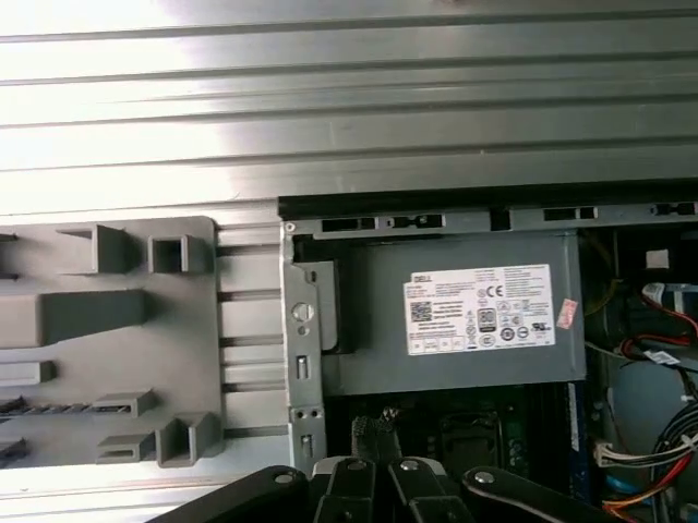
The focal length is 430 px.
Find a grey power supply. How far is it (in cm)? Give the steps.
Location: (458, 327)
Opposite edges: (342, 319), (578, 303)
Apparent span = √((578 − 342)² + (319 − 303)²) = 237 px
Actual span ≈ 12.5 cm
Distance from the camera = focal length × actual span ÷ apparent span = 430 × 12.5 ÷ 237 = 22.7 cm
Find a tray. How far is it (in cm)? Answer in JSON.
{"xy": [110, 360], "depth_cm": 36.6}
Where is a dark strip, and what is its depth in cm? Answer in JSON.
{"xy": [49, 408], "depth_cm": 35.7}
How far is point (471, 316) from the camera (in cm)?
22.4
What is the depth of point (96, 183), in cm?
37.6
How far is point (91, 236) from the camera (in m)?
0.355
